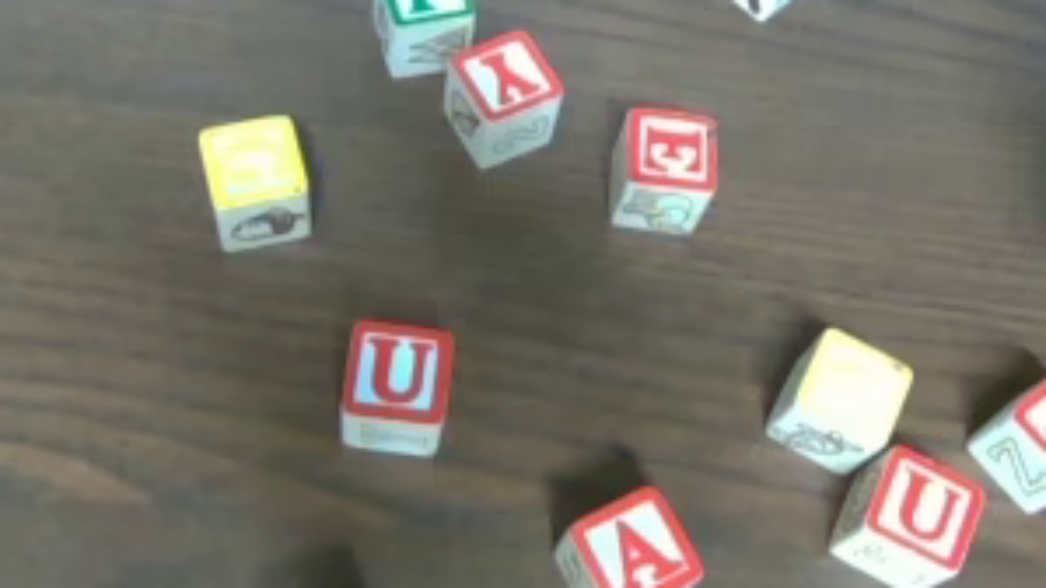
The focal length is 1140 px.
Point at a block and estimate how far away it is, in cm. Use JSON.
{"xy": [624, 551], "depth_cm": 32.0}
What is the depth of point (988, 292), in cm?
40.2
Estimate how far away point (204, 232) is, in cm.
38.3
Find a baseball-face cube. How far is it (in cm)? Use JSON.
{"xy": [502, 96], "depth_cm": 38.0}
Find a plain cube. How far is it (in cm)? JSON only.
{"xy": [841, 393], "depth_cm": 34.5}
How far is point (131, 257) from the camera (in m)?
0.377
